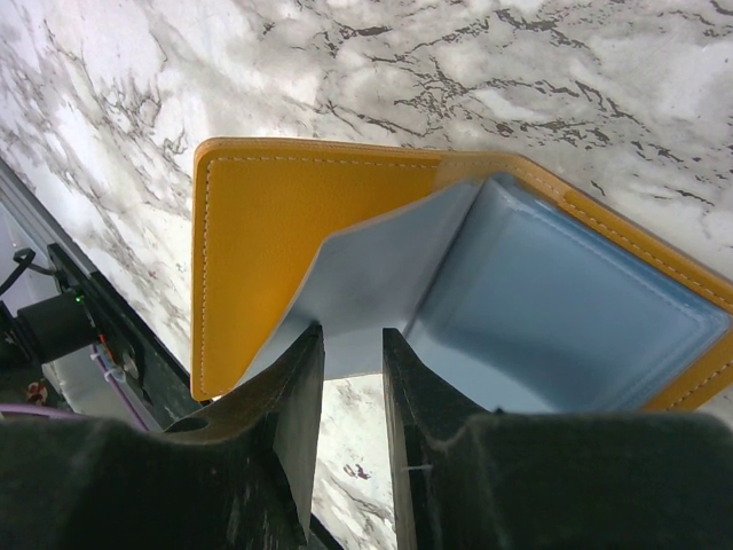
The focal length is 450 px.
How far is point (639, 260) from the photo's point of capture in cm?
11.0

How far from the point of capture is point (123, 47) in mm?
247

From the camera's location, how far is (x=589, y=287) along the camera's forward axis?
0.379 ft

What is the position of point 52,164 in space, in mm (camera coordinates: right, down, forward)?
(-296, -106, 413)

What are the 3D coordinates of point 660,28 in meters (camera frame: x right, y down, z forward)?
(0.063, -0.054, 0.096)

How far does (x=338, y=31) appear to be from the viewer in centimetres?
15.0

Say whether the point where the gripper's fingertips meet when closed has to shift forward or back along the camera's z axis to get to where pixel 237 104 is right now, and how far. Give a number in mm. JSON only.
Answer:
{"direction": "forward", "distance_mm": 51}

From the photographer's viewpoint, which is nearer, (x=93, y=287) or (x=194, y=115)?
(x=194, y=115)

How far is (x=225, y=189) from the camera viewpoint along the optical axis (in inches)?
4.09

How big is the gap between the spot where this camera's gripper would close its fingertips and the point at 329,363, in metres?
0.025

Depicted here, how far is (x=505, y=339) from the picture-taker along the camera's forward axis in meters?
0.140

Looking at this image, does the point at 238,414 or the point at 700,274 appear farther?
the point at 700,274

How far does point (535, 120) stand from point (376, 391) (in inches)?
5.47

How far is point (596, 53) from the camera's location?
105 mm

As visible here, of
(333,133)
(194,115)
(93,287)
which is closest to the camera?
(333,133)

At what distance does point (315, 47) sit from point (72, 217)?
38.4 centimetres

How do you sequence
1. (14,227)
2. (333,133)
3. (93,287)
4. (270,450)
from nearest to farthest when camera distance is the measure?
(270,450)
(333,133)
(93,287)
(14,227)

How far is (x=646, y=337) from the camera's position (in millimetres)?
110

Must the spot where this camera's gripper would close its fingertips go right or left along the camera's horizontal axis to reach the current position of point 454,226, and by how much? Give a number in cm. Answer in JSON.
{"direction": "right", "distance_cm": 3.2}

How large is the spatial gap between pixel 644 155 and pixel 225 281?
0.363ft

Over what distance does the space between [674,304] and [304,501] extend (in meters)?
0.099

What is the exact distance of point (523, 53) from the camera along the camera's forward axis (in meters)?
0.115

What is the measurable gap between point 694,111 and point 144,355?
1.522ft

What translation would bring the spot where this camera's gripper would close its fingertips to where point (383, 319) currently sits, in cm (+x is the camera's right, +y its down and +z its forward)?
(1.0, -0.5, 1.1)

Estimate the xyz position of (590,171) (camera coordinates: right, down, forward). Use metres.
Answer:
(0.057, -0.028, 0.115)

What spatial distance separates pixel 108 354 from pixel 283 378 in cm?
52.6

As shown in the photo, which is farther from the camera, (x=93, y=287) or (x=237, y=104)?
(x=93, y=287)
